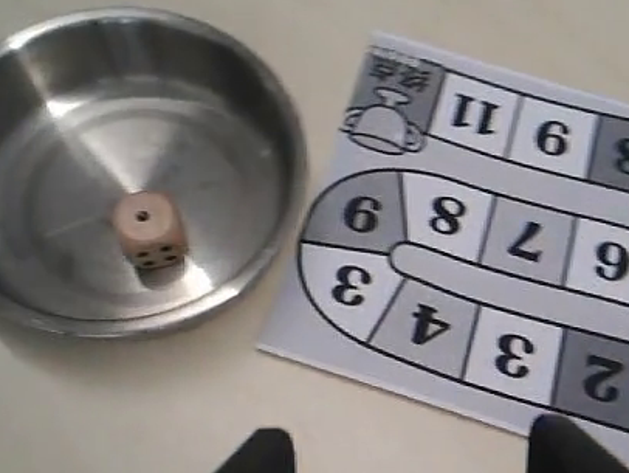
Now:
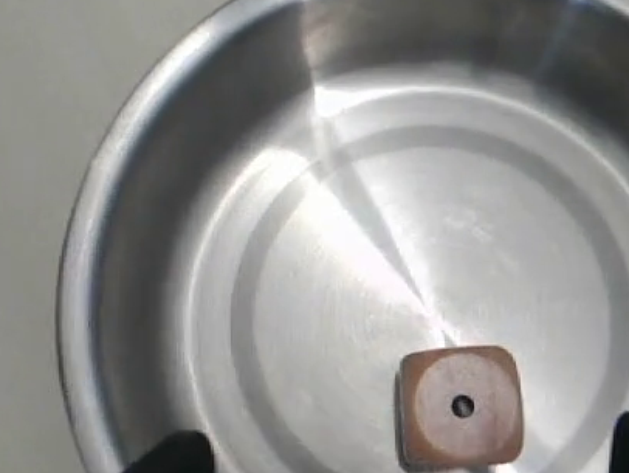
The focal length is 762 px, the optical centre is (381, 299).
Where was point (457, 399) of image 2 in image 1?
[138, 213]
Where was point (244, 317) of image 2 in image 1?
[29, 218]
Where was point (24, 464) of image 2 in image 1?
out of view
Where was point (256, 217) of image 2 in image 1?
[29, 168]
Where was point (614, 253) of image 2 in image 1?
[232, 152]
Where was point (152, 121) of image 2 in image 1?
out of view
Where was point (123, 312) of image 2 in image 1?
out of view
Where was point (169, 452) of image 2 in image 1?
on the gripper
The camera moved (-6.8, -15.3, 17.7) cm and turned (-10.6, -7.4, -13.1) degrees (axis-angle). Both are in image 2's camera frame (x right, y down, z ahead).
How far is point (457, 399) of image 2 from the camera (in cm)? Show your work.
Match in image 1: (138, 213)
Lens distortion: small
Corrected for the turn = (138, 213) rotated by (10.6, 7.4, 13.1) degrees = (276, 28)
Disparity in y = 28 - 399 = -371 px
Pixels from centre = 28 - 299 = -271 px
Depth = (focal length * move down - pixels from centre * move ahead) / disparity = (762 * (-15.3) - (-271) * 17.7) / (-371) = (-11658.6 - (-4796.7)) / (-371) = -6861.9 / (-371) = 18.5 cm
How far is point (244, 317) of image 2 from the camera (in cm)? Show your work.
Match in image 1: (29, 218)
Lens distortion: small
Corrected for the turn = (29, 218) rotated by (10.6, 7.4, 13.1) degrees = (172, 12)
Disparity in y = 12 - 317 = -305 px
Pixels from centre = 12 - 299 = -287 px
Depth = (focal length * move down - pixels from centre * move ahead) / disparity = (762 * (-15.3) - (-287) * 17.7) / (-305) = (-11658.6 - (-5079.9)) / (-305) = -6578.7 / (-305) = 21.6 cm
